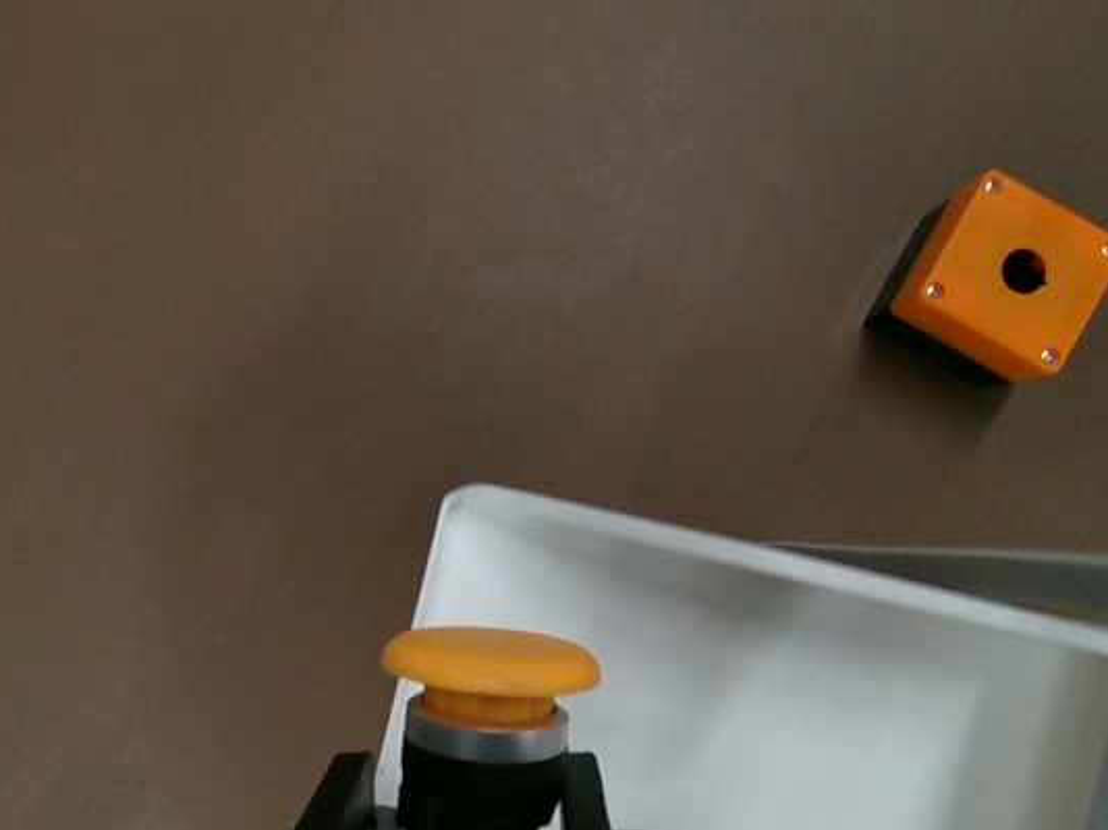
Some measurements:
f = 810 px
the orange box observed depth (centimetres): 38
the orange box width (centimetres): 8
